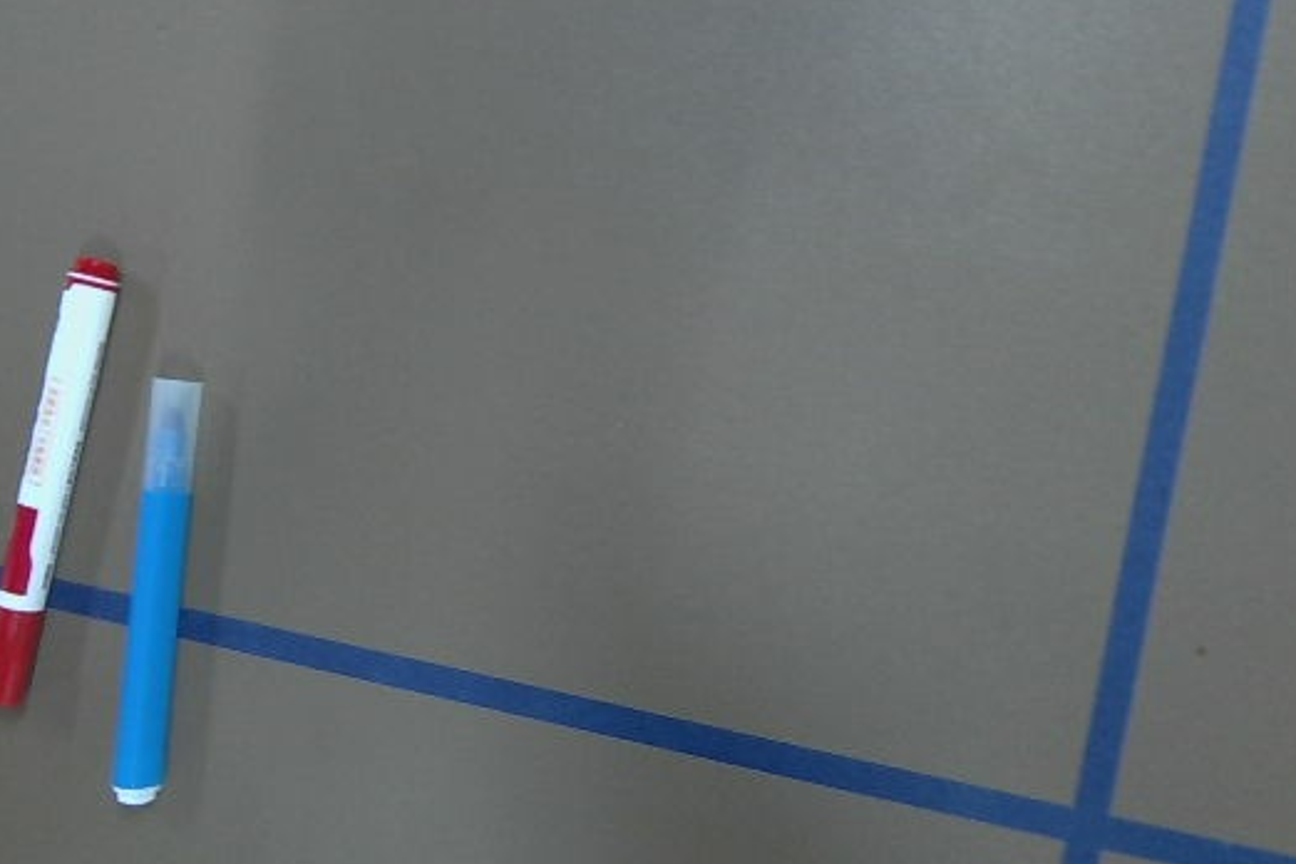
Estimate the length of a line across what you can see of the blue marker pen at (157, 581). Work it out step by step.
True span ≈ 13.0 cm
Endpoints: (136, 802), (177, 381)
Apparent span = √((177 − 136)² + (802 − 381)²) = 423 px
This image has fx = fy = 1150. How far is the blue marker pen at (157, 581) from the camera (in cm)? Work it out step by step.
Distance = focal length × true span / apparent span = 1150 × 13.0 / 423 = 35.3 cm
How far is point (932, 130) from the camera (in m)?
0.340
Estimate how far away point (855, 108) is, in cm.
34.3
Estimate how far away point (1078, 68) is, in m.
0.336
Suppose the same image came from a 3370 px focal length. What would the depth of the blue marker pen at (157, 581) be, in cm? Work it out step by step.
Distance = focal length × true span / apparent span = 3370 × 13.0 / 423 = 103.6 cm
